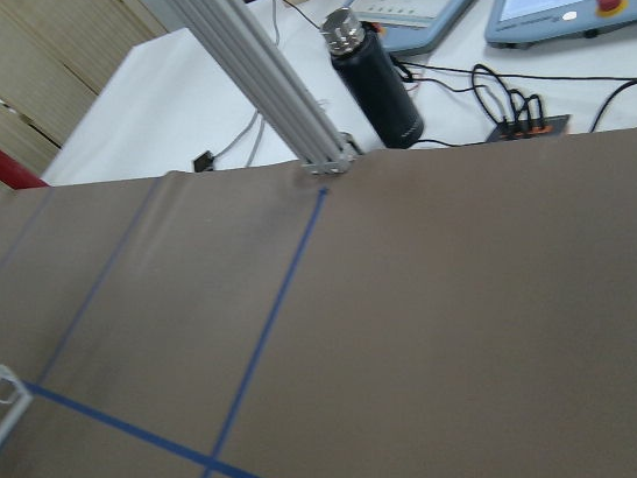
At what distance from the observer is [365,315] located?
0.567 metres

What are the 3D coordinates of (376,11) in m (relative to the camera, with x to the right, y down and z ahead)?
(0.112, -0.437, 1.025)

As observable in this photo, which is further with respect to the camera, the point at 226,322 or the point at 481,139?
the point at 481,139

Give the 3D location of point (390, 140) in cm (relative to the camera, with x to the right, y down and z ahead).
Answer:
(10.6, -14.5, 79.3)

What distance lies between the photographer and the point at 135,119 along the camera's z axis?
55.96 inches

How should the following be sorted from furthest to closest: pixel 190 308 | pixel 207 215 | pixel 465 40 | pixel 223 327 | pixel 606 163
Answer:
pixel 465 40 → pixel 207 215 → pixel 190 308 → pixel 223 327 → pixel 606 163

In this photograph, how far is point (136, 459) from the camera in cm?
62.6

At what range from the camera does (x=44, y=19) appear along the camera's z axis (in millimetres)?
2074

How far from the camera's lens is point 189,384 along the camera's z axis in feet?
2.122

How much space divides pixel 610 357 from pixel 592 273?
75 mm

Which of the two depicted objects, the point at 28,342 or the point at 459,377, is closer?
the point at 459,377

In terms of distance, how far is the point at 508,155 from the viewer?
1.903 feet

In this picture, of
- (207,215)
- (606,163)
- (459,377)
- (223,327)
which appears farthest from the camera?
(207,215)

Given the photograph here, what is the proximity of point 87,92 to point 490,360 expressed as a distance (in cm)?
215.8

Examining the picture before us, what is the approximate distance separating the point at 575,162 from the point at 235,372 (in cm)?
42.3

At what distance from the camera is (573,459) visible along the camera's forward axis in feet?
1.325

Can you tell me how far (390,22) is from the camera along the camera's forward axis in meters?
0.978

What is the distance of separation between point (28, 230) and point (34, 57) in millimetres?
1160

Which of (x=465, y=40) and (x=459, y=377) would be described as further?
(x=465, y=40)

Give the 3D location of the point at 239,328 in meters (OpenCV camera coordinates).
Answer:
(-0.097, 0.108, 0.654)

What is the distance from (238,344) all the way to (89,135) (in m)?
1.137

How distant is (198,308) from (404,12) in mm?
649

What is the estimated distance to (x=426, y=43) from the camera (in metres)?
0.886
